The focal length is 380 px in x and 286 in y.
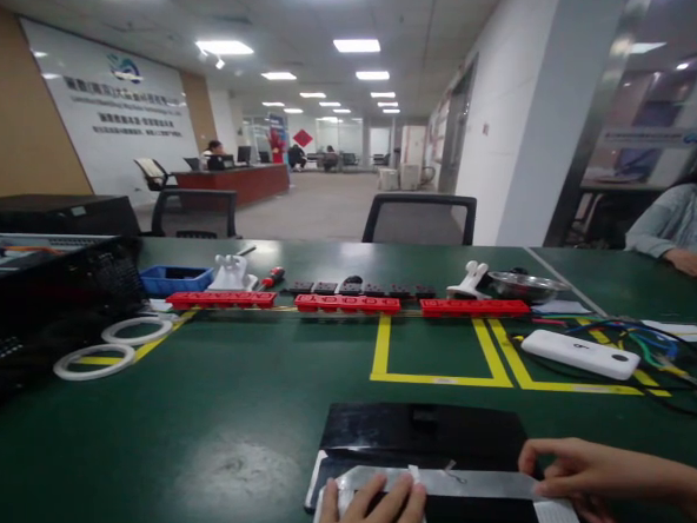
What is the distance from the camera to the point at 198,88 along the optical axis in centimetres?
770.2

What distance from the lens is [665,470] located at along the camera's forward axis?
0.234 meters

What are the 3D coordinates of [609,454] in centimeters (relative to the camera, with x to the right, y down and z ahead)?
(21.2, 20.5, 26.2)

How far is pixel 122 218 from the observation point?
139.3cm

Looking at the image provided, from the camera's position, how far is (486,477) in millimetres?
301

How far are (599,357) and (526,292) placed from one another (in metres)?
0.267

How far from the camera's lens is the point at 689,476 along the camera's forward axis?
8.93 inches

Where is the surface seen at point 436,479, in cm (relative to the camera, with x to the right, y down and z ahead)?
(8.2, 26.9, 30.2)

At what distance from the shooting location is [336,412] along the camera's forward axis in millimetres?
406

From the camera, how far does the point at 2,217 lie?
1.037 m

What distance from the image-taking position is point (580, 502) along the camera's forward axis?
0.267 metres

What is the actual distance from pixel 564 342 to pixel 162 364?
23.59 inches

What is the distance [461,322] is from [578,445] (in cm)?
39.3

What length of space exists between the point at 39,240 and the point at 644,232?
1611mm

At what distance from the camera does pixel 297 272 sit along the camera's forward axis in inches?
149.17

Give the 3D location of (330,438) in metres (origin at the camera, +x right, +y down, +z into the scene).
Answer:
(-0.020, 0.249, 0.363)
